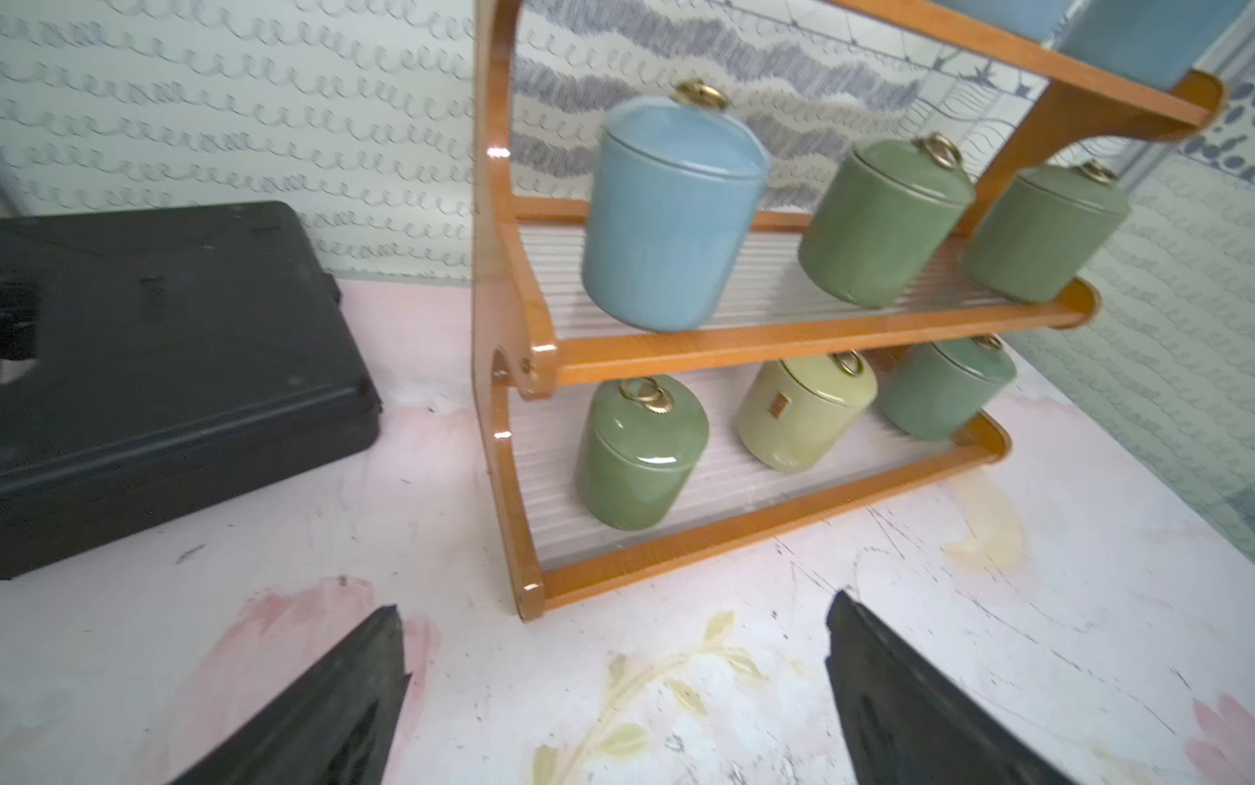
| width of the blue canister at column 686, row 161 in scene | 7 centimetres |
